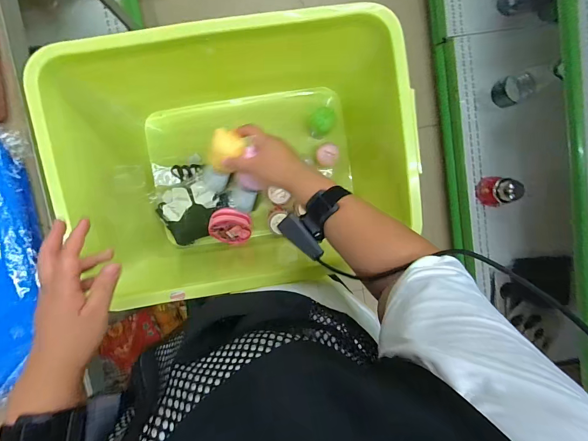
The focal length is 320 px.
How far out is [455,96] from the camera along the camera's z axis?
3.454ft

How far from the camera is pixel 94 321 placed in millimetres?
332

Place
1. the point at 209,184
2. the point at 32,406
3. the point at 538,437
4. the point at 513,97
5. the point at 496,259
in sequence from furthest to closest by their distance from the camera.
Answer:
the point at 496,259
the point at 513,97
the point at 209,184
the point at 32,406
the point at 538,437

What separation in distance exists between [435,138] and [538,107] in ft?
1.235

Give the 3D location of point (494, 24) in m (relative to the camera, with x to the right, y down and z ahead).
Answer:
(0.614, -0.601, 0.978)

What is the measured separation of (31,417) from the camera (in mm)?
295

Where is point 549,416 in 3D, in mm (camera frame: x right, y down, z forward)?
(129, 99, 161)

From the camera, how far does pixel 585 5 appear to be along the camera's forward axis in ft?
2.195

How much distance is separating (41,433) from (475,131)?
1.220m

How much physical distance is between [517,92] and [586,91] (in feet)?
0.656

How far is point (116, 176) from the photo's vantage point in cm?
64.7

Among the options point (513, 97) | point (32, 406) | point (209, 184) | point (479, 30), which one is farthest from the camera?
point (479, 30)

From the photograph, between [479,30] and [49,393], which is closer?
[49,393]

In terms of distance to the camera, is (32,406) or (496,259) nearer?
(32,406)

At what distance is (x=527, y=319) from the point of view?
1.104m

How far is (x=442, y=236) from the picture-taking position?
1.225 metres

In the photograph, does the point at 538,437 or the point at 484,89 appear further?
the point at 484,89

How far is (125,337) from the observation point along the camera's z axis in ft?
3.396

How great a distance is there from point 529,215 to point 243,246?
921mm

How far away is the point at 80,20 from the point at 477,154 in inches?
50.58

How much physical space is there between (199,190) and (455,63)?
0.904 metres

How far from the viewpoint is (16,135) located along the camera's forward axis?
0.473 m

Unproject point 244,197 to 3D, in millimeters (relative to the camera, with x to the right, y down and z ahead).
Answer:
(-79, -36, 515)
